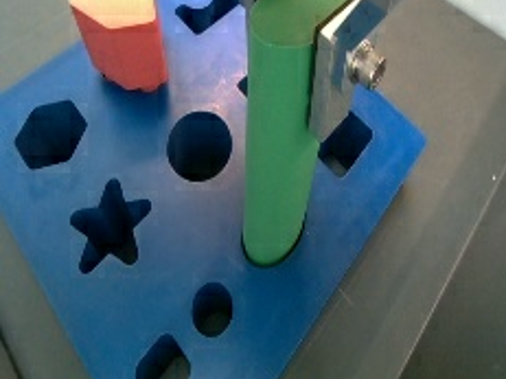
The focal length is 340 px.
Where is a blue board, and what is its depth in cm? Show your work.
Pixel: (187, 237)
Endpoints: (37, 73), (314, 318)
Size in pixels = sqrt((314 - 37)^2 + (318 - 73)^2) = 370 px
Actual size: about 22.8 cm
Distance = focal length * actual size / size in pixels = 340 * 22.8 / 370 = 21.0 cm
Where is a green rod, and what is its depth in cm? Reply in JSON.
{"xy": [281, 150], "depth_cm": 14.2}
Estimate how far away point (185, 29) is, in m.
0.27
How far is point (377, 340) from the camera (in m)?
0.23
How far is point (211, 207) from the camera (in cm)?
21.2
